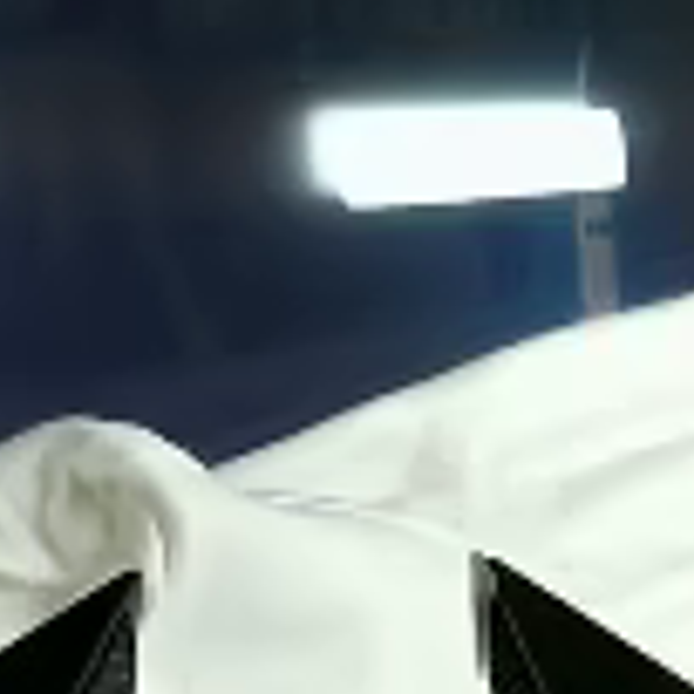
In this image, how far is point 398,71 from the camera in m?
0.412

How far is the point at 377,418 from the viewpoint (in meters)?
0.400

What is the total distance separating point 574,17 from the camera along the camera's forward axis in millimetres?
472

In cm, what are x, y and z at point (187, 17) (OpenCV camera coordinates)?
(-3.5, -7.2, 35.6)

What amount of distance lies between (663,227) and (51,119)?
237 mm

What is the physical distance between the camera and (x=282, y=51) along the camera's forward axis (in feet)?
1.245

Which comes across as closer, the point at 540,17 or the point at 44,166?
the point at 44,166

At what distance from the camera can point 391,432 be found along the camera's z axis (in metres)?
0.404

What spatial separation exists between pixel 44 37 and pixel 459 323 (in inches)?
5.75

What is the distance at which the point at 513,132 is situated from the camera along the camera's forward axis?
448mm

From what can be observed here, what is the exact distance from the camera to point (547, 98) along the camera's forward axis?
18.15 inches

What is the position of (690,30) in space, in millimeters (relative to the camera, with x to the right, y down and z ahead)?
(109, -100, 523)

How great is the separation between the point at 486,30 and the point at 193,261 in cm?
12.7

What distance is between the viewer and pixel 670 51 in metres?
0.513

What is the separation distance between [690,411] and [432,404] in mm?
130

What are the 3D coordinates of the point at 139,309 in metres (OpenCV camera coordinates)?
(-0.044, -0.008, 0.345)

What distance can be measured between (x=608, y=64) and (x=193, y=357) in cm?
19.0

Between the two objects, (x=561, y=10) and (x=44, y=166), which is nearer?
(x=44, y=166)

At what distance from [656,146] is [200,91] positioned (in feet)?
0.636

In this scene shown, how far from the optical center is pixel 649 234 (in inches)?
19.67
